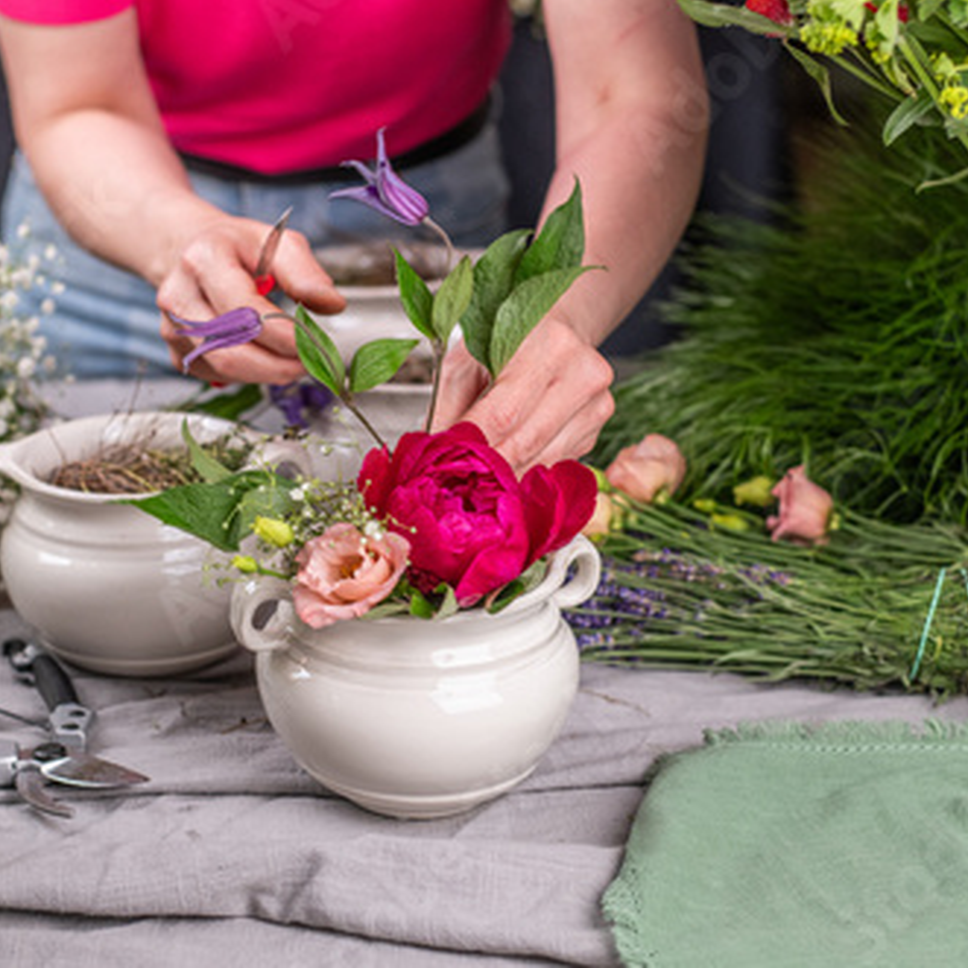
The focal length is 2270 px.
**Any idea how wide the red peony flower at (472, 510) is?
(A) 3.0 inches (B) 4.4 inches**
(B)

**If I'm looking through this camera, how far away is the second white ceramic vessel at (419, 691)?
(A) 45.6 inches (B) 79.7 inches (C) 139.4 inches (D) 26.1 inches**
(A)

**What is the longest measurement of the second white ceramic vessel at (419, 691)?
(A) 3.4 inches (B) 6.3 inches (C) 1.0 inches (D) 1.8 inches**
(B)

